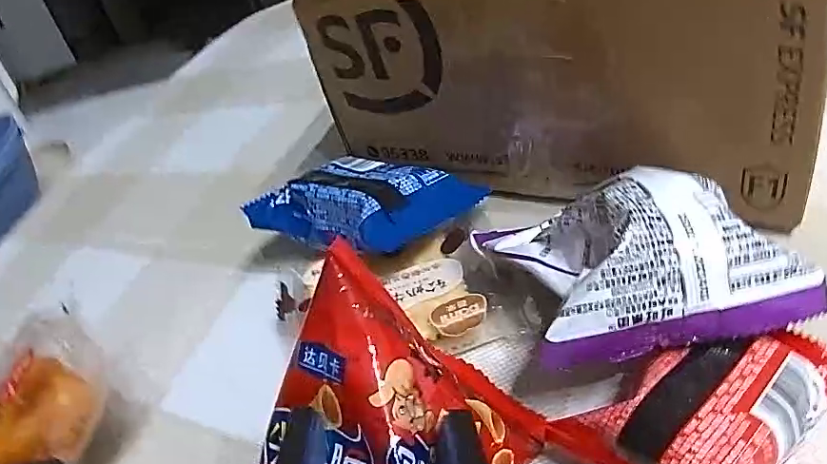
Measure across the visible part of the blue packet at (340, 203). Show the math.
Actual size ≈ 8.9 cm
Edge pixels: (258, 196), (465, 215)
Size in the image = √((465 - 258)² + (215 - 196)²) = 208 px
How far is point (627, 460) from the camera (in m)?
0.135
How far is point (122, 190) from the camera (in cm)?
38.2
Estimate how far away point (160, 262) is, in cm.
30.2
